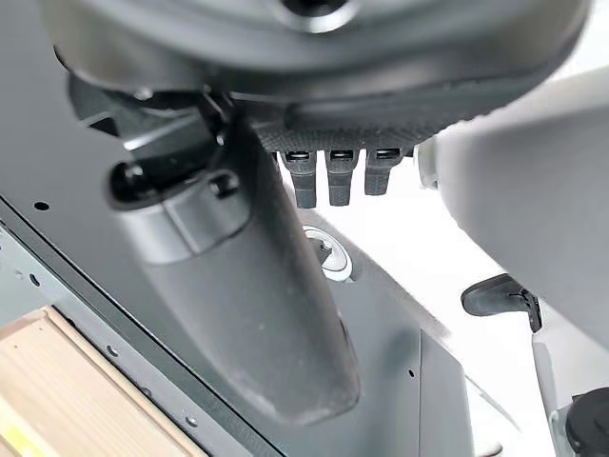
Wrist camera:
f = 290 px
nearer of pixel x=156, y=27 and pixel x=395, y=231: pixel x=156, y=27
sensor-to-pixel x=551, y=242 distance: 0.102 m
depth of pixel x=242, y=62: 0.045 m
depth of pixel x=427, y=130: 0.069 m
d(pixel x=395, y=231, pixel x=551, y=242): 0.482 m
pixel x=538, y=228 vs pixel x=343, y=142 farther: pixel x=538, y=228
pixel x=242, y=62–pixel x=538, y=228 distance: 0.121 m
